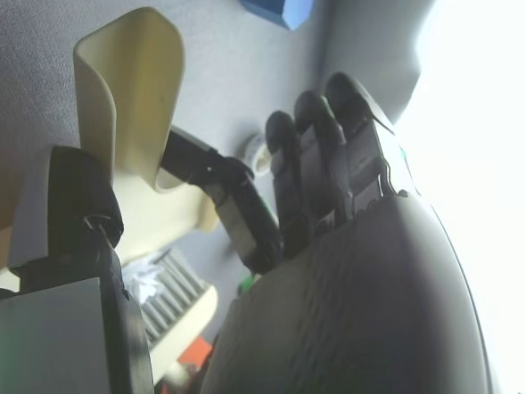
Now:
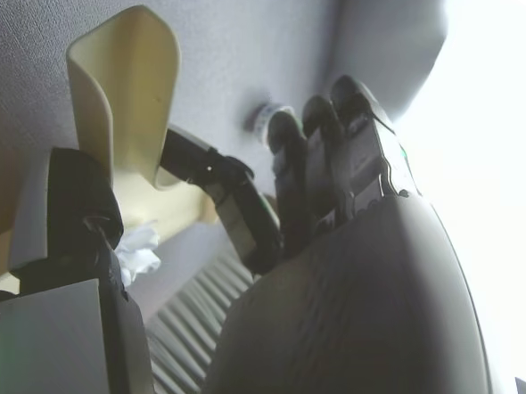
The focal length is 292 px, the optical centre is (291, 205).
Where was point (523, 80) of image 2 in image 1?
[493, 110]
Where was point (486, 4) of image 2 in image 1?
[455, 43]
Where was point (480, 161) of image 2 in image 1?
[459, 182]
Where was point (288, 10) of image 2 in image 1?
[274, 51]
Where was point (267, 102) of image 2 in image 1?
[256, 133]
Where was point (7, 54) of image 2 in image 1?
[22, 113]
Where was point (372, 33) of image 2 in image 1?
[353, 67]
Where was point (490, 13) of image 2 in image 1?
[460, 51]
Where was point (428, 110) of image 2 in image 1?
[408, 136]
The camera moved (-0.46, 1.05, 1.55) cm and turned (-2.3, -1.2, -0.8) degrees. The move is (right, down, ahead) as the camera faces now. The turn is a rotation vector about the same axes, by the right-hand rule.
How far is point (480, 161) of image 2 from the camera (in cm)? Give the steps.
Match in image 1: (459, 182)
Lens distortion: small
Corrected for the turn = (459, 182) rotated by (2.3, 1.2, 0.8) degrees = (468, 172)
Parallax in x = 468 - 480 = -12 px
Pixels from centre = 468 - 291 = 177 px
Depth = (focal length * move right - pixels from centre * move ahead) / parallax = (292 * (-0.46) - 177 * 1.55) / (-12) = (-134.32 - 274.35) / (-12) = -408.67 / (-12) = 34.1 cm
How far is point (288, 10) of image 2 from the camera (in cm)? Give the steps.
Match in image 1: (274, 51)
Lens distortion: small
Corrected for the turn = (274, 51) rotated by (2.3, 1.2, 0.8) degrees = (282, 36)
Parallax in y = 36 - 10 = 26 px
Pixels from centre = 36 - 205 = -169 px
Depth = (focal length * move down - pixels from centre * move ahead) / parallax = (292 * 1.05 - (-169) * 1.55) / 26 = (306.6 - (-261.95)) / 26 = 568.55 / 26 = 21.9 cm
